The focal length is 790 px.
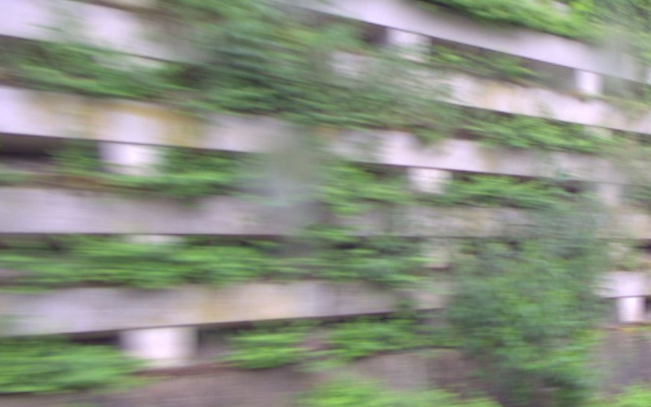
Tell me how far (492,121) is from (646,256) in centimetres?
225

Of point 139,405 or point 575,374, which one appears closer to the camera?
point 139,405

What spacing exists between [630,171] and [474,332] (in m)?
3.05

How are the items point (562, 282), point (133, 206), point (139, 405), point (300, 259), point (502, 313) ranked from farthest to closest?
point (562, 282)
point (502, 313)
point (300, 259)
point (133, 206)
point (139, 405)

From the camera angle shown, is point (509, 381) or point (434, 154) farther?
point (434, 154)

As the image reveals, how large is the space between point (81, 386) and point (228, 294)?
1061 millimetres

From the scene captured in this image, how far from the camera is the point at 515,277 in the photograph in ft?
21.2

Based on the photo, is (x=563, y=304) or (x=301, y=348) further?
(x=563, y=304)

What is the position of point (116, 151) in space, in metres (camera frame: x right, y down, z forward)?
(-1.31, -0.30, 5.57)

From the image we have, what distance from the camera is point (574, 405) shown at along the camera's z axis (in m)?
5.85

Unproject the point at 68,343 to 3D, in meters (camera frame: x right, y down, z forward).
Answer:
(-1.60, 0.87, 5.38)

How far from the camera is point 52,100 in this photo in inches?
210

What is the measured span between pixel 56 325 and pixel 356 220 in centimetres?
228

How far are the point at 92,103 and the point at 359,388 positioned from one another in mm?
2471

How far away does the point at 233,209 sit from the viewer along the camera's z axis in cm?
575

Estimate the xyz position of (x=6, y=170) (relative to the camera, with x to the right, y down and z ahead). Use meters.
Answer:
(-1.80, -0.16, 5.09)

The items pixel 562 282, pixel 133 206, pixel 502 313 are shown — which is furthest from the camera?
pixel 562 282

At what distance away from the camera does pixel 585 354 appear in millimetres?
6553

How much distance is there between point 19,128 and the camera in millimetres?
5271

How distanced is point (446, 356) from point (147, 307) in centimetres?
230

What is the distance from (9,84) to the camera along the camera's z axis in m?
5.23

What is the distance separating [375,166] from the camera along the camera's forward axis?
21.9ft

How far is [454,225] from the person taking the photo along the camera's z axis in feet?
21.9
